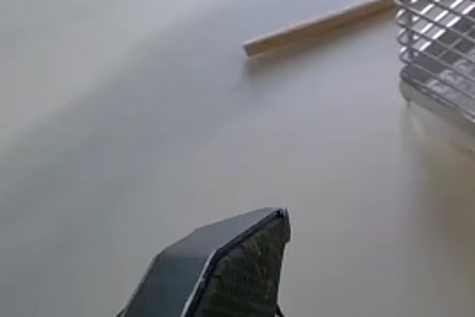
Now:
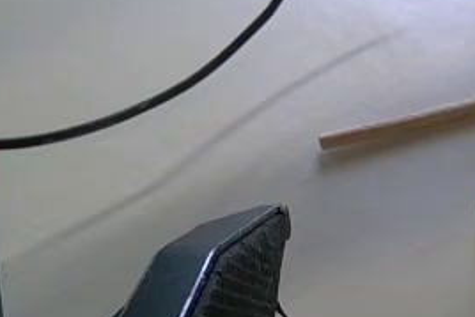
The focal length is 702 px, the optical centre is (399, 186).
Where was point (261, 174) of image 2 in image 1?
[191, 86]
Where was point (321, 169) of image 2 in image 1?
[249, 74]
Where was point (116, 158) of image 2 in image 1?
[46, 90]
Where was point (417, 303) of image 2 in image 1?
[352, 181]
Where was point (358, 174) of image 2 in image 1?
[285, 74]
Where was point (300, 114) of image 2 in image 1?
[222, 26]
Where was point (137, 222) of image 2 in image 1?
[76, 145]
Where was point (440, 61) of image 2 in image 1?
out of view
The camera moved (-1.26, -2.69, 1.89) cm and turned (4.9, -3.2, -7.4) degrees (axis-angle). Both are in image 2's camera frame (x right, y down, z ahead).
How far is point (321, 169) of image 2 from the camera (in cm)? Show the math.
In image 1: (249, 74)
Lens distortion: small
Corrected for the turn = (249, 74) rotated by (-4.9, 3.2, 7.4) degrees = (302, 120)
Shift in y = 120 - 169 = -49 px
Pixels from centre = 120 - 186 = -66 px
Depth = (focal length * move down - pixels from centre * move ahead) / shift = (702 * (-2.69) - (-66) * 1.89) / (-49) = (-1888.38 - (-124.74)) / (-49) = -1763.64 / (-49) = 36.0 cm
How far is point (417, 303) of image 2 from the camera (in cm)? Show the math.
In image 1: (352, 181)
Lens distortion: small
Corrected for the turn = (352, 181) rotated by (-4.9, 3.2, 7.4) degrees = (388, 237)
Shift in y = 237 - 303 = -66 px
Pixels from centre = 237 - 186 = 51 px
Depth = (focal length * move down - pixels from centre * move ahead) / shift = (702 * (-2.69) - 51 * 1.89) / (-66) = (-1888.38 - 96.39) / (-66) = -1984.77 / (-66) = 30.1 cm
